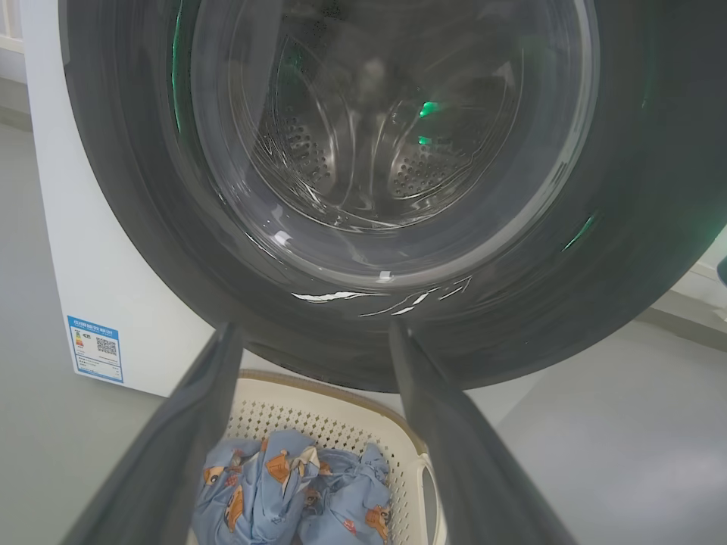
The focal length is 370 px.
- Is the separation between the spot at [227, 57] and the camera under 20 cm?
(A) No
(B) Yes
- A
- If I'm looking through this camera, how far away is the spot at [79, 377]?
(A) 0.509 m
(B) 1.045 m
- A
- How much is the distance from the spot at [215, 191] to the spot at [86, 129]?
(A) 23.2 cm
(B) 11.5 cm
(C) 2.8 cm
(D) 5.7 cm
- B
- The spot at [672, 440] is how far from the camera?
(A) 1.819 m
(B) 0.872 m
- B
